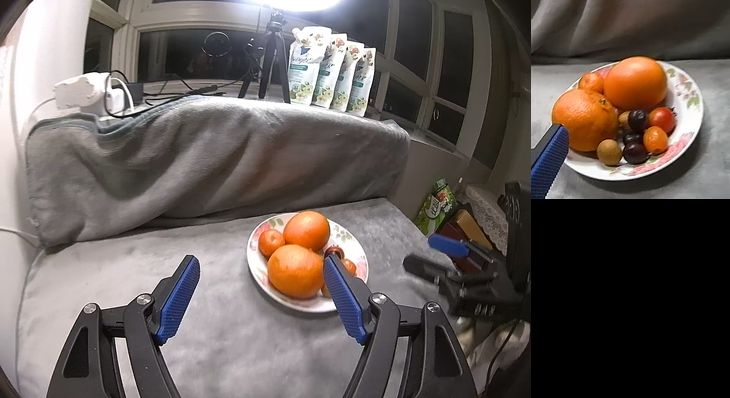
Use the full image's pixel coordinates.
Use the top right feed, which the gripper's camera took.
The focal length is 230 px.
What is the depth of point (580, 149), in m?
0.215
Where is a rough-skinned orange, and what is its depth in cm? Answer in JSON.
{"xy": [584, 119], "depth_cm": 20.7}
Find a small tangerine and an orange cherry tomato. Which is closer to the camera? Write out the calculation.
Small tangerine: pixel (591, 82), depth ~ 27.4 cm
Orange cherry tomato: pixel (655, 139), depth ~ 21.2 cm
Depths: 21.2 < 27.4
Closer to the camera: orange cherry tomato
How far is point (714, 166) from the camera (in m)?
0.210
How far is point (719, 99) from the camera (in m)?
0.283
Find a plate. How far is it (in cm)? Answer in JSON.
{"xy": [692, 125], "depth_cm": 22.8}
